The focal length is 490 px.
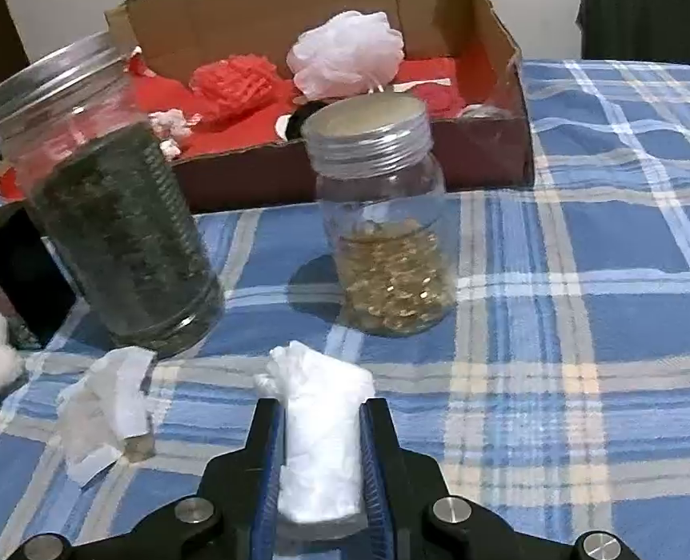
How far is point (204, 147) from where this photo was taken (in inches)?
14.54

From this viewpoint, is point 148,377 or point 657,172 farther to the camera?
point 657,172

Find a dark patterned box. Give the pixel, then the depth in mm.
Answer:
(1, 275), 194 mm

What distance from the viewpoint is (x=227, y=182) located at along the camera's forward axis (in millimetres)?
259

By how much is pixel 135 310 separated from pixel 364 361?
91 millimetres

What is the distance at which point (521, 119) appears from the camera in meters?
0.214

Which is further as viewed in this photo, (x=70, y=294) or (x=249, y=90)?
(x=249, y=90)

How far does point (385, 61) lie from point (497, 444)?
0.312 meters

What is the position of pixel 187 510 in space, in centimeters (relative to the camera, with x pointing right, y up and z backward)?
(-2.7, -4.0, -7.5)

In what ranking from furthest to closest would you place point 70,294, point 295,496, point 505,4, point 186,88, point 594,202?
1. point 505,4
2. point 186,88
3. point 70,294
4. point 594,202
5. point 295,496

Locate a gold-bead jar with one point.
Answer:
(391, 258)

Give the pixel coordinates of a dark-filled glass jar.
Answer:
[130,251]

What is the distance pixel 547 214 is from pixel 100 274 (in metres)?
0.196

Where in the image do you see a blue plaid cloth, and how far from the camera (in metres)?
[681,275], 0.168 metres

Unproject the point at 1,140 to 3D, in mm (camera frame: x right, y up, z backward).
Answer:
(-119, 50, -137)

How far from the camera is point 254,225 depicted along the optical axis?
0.253m

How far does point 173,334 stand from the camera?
0.193 metres

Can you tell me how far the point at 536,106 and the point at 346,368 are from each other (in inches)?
10.84

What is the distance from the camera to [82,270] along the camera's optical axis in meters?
0.170

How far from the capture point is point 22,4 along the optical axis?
1.289m

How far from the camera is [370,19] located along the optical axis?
14.01 inches
